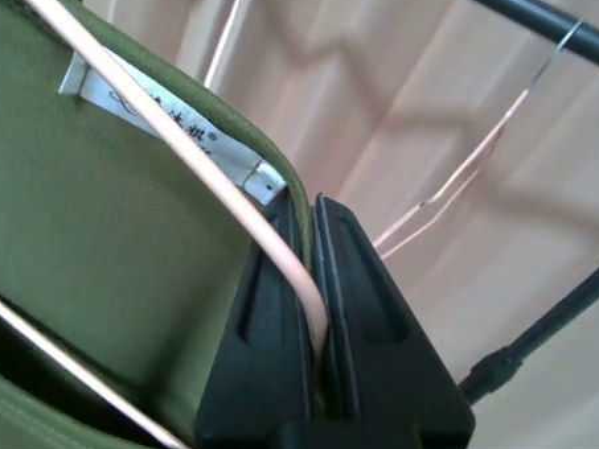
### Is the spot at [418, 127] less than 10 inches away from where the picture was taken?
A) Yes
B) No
B) No

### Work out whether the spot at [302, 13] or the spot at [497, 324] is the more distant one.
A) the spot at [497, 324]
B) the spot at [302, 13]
A) the spot at [497, 324]

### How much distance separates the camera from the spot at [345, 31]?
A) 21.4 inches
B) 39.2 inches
A) 21.4 inches

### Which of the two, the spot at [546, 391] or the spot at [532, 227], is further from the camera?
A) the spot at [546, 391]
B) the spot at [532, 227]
A) the spot at [546, 391]

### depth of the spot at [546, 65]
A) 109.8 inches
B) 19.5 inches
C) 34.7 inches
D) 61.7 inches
B) 19.5 inches

